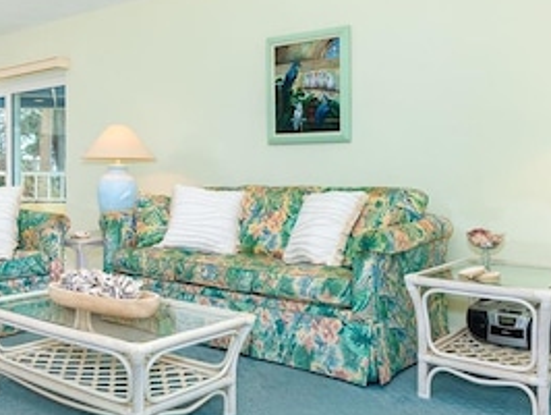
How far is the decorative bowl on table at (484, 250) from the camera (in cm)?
272.5
